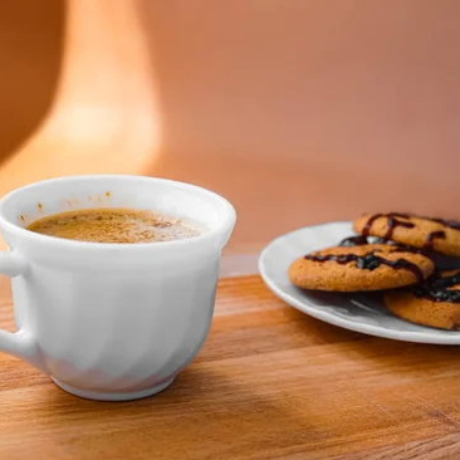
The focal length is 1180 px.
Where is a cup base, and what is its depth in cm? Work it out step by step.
Location: (112, 394)
Edges: (50, 378), (170, 385)
Size in the image = sqrt((170 - 50)^2 + (385 - 378)^2) = 120 px
True size ≈ 4.5 cm
Distance from the camera = focal length * true size / size in the image = 1180 * 4.5 / 120 = 44.2 cm
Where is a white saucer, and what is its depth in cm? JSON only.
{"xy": [386, 322], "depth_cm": 53.6}
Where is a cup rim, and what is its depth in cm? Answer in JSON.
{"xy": [120, 246], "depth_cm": 41.0}
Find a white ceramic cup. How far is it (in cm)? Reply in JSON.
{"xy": [102, 285], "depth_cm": 41.5}
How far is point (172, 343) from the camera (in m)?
0.43
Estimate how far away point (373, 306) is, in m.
0.56
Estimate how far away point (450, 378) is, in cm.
48.9
